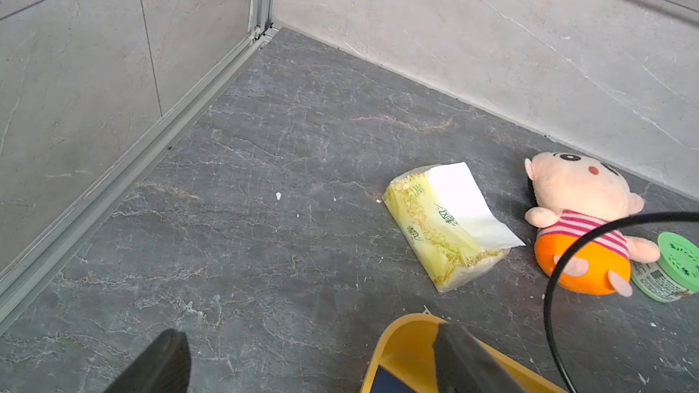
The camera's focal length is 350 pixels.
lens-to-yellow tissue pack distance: 37.6 cm
